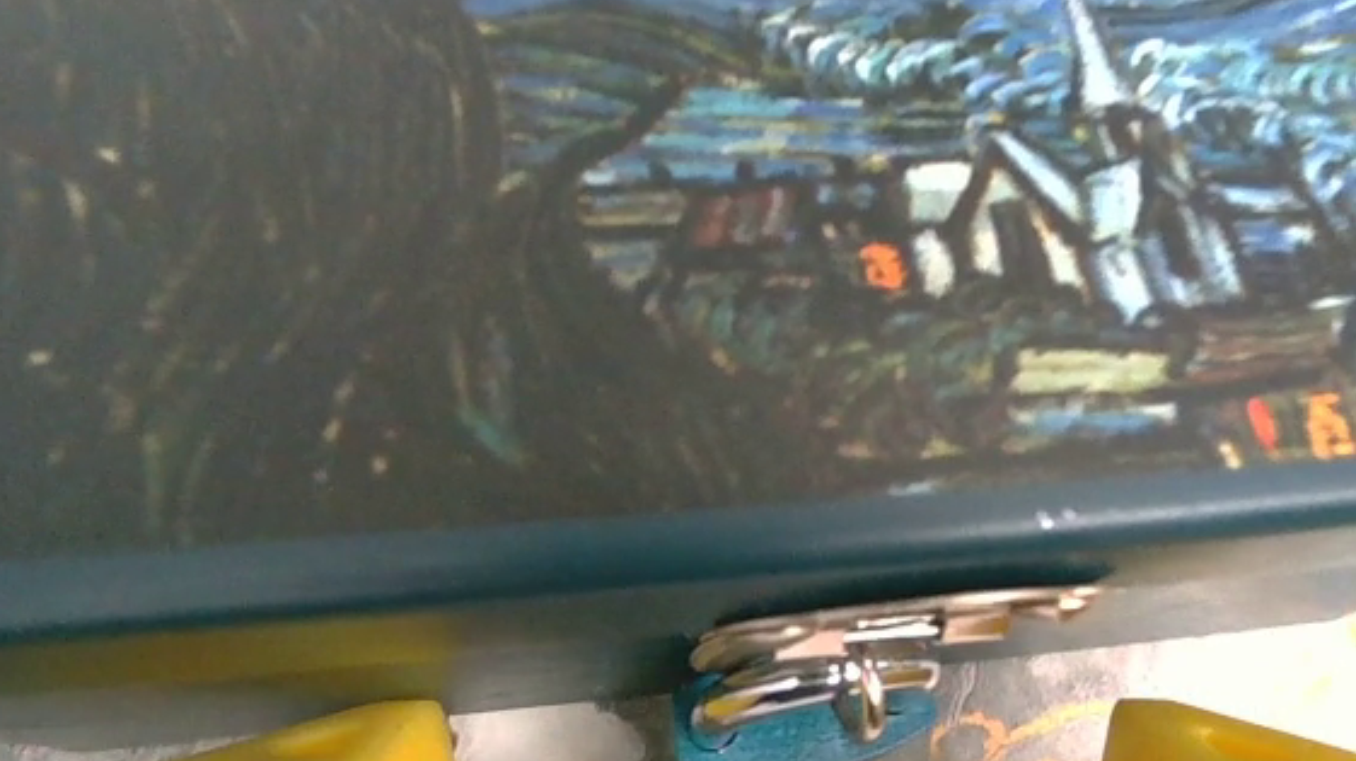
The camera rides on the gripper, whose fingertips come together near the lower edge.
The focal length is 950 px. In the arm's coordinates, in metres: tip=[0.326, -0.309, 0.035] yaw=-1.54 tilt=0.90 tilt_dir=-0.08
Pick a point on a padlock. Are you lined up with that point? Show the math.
Padlock: at (781, 745)
Spot straight below the gripper: (776, 754)
Offset right in the image ≈ 0.000 m
Offset up in the image ≈ 0.000 m
Image right, in the arm's axes = (cos(yaw), sin(yaw)) = (cos(-1.54), sin(-1.54)) = (0.031, -1.000)
Image up, in the arm's axes = (-sin(yaw), cos(yaw)) = (1.000, 0.031)
Move = offset right × image right + offset up × image up = 0.000 × (0.031, -1.000) + 0.000 × (1.000, 0.031) = (0.000, 0.000) m
New position = tip + move = (0.326, -0.309) + (0.000, 0.000) = (0.326, -0.309) m
Length of the move = √(0.000² + 0.000²) = 0.000 m
Lined up (within 0.02 m)? 0.000 < 0.02, so yes
